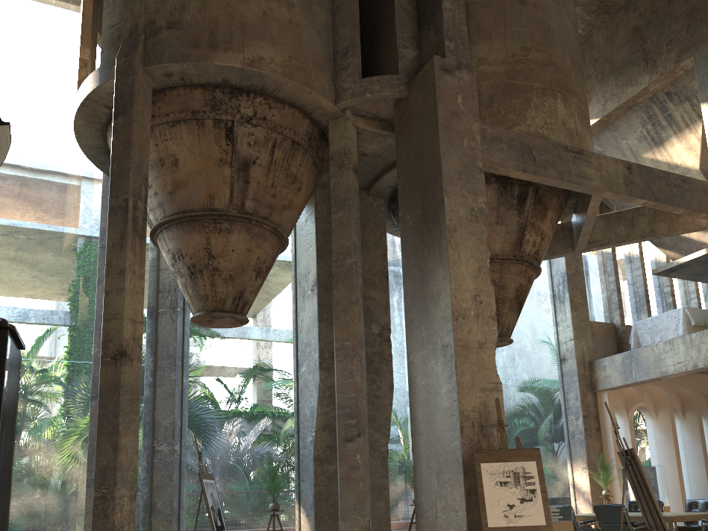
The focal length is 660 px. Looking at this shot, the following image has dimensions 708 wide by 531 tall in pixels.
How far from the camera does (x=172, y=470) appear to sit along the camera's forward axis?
10722mm

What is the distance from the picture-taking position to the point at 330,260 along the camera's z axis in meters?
11.1

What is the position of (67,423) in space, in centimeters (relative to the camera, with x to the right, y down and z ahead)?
(-1670, 916, 3757)

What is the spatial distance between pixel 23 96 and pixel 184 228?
19687mm

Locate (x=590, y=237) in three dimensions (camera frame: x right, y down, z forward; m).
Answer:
(4.63, -0.54, 12.95)

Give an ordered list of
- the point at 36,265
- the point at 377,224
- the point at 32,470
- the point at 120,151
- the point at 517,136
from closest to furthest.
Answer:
the point at 120,151, the point at 517,136, the point at 377,224, the point at 32,470, the point at 36,265

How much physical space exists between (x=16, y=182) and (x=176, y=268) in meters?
40.5

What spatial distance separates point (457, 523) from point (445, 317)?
2318mm

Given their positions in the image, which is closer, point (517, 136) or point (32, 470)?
point (517, 136)

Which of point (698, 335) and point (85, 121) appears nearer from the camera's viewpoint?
point (85, 121)

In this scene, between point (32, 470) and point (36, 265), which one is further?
point (36, 265)

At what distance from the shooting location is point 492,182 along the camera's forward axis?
35.3 feet

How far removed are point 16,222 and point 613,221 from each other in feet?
134

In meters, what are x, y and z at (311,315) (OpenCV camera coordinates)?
(-0.71, 0.83, 10.93)

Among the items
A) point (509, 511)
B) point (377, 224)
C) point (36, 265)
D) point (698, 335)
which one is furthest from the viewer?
point (36, 265)

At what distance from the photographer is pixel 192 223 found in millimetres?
8998

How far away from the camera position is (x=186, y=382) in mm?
38333

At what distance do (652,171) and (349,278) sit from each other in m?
5.90

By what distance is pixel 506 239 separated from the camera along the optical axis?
10870 mm

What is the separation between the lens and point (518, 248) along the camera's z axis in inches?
431

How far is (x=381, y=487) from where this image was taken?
1046cm

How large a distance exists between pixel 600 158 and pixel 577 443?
6934 mm

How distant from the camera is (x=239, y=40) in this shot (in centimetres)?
863
